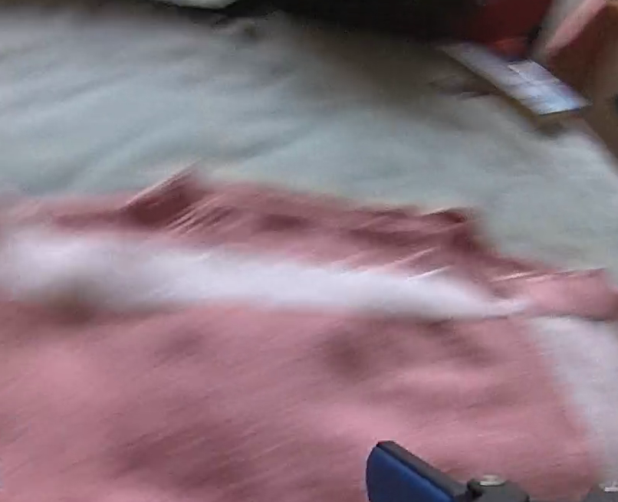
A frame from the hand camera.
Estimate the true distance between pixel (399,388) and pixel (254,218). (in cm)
11.4 centimetres
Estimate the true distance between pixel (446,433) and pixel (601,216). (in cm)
46.0 centimetres
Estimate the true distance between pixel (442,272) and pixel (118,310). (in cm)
18.8 centimetres
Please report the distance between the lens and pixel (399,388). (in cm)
22.3 centimetres
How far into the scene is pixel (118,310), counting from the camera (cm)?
19.6 centimetres
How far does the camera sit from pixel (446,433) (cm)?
21.5 centimetres
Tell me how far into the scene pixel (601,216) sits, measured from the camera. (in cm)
57.1 centimetres
